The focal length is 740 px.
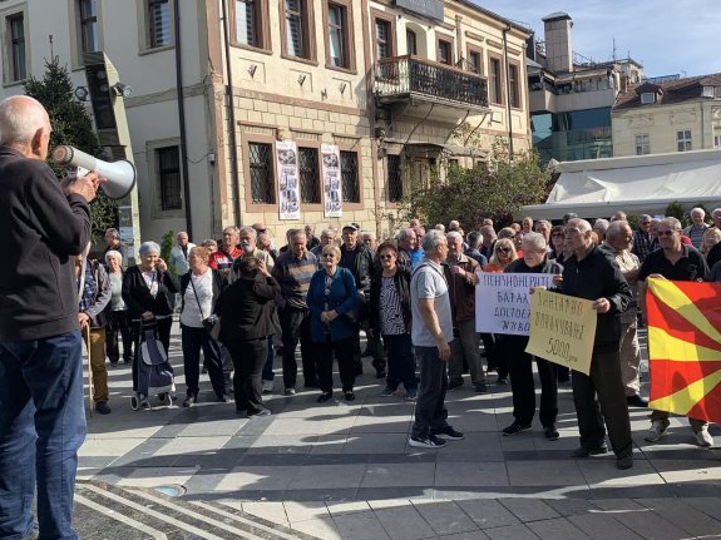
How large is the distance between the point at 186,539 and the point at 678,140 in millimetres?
50348

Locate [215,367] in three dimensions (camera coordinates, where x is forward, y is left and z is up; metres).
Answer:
(8.50, 1.63, -1.10)

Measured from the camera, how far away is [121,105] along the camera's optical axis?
46.1 feet

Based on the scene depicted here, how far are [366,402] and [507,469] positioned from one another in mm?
2686

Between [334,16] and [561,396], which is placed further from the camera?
[334,16]

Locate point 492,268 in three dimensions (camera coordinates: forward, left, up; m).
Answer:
(8.20, -1.47, 0.01)

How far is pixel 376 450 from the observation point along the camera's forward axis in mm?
6386

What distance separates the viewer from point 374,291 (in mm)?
8619

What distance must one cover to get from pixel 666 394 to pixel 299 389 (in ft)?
16.1

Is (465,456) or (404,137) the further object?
(404,137)

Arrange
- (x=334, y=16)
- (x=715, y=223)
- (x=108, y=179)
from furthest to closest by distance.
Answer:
(x=334, y=16)
(x=715, y=223)
(x=108, y=179)

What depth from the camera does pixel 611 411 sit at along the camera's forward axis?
18.4 ft

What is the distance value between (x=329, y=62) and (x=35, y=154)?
62.3ft

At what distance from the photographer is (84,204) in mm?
3428

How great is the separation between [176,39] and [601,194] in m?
11.6

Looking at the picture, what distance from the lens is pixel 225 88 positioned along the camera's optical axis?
18.4 meters

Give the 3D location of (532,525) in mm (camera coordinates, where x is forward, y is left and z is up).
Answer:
(4580, -1062, -1577)

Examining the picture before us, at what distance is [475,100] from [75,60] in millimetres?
13191

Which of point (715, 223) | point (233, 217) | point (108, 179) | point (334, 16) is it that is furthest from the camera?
point (334, 16)

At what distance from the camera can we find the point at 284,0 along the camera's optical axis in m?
20.0

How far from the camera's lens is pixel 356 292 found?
8247 millimetres

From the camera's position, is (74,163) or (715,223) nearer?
(74,163)

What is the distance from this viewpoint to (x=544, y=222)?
11617mm
